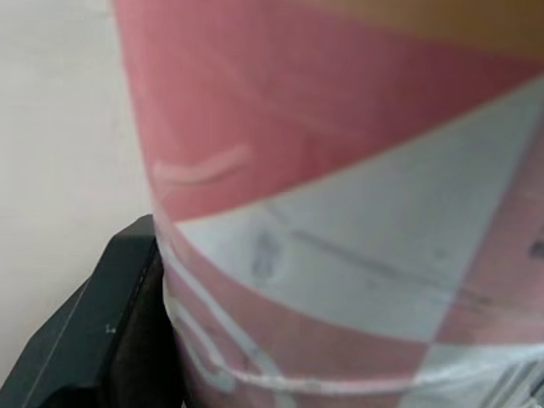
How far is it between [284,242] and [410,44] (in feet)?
0.079

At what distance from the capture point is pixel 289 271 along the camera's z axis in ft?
0.189

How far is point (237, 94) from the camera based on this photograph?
2.05 inches

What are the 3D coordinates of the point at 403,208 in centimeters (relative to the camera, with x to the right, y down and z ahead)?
(1.3, 0.0, 5.2)

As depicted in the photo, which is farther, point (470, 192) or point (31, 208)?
point (31, 208)

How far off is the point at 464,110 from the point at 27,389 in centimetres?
5.5

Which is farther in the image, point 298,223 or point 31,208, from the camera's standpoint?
point 31,208

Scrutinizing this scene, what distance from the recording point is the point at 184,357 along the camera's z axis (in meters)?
0.072

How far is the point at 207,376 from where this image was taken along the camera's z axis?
0.067 m

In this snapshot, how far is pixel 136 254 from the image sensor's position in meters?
0.074

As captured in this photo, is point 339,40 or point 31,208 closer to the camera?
point 339,40

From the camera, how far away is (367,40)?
0.045m

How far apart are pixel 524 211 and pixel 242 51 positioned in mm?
32

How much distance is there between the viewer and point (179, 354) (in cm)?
7.5

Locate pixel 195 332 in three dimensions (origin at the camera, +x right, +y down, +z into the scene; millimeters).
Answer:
(-9, 15, 65)

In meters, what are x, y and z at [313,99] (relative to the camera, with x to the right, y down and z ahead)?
(0.004, -0.010, 0.049)

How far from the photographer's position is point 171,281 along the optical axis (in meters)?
0.068

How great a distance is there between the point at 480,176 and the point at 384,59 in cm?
1.5

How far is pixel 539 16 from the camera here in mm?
41

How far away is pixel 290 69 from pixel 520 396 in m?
0.047
